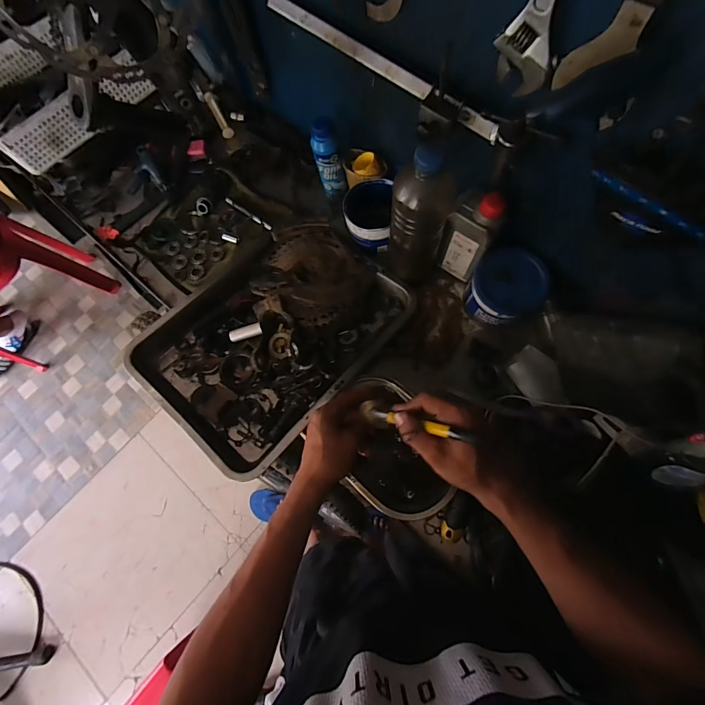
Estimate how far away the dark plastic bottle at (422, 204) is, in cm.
52.4
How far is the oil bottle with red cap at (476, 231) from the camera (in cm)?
56.7
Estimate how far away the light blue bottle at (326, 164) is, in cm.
64.1
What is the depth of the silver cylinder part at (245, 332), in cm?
59.5
